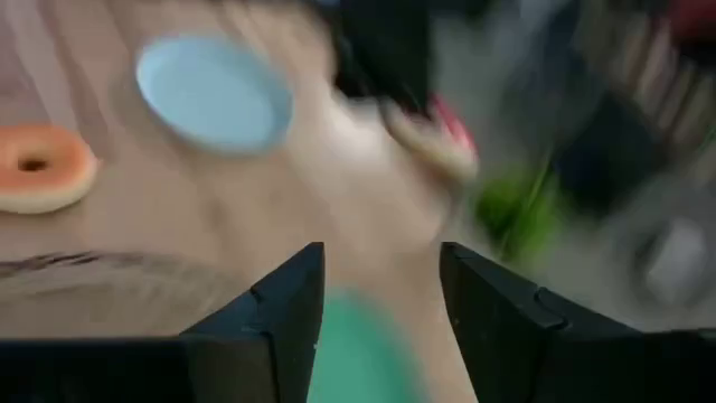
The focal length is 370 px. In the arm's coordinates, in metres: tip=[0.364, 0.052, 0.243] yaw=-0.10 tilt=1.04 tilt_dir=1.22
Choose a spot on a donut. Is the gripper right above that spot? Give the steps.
Donut: at (48, 161)
Spot straight below the gripper: (246, 388)
Gap right in the image ≈ -0.198 m
Gap up in the image ≈ 0.151 m
Image right, in the arm's axes = (cos(yaw), sin(yaw)) = (cos(-0.10), sin(-0.10)) = (0.995, -0.100)
Image up, in the arm's axes = (-sin(yaw), cos(yaw)) = (0.100, 0.995)
Move = gap right × image right + gap up × image up = -0.198 × (0.995, -0.100) + 0.151 × (0.100, 0.995) = (-0.182, 0.170) m
New position = tip + move = (0.364, 0.052) + (-0.182, 0.170) = (0.182, 0.222) m
Length of the move = √((-0.182)² + 0.170²) = 0.249 m
Lined up (within 0.02 m)? 0.249 ≥ 0.02, so no
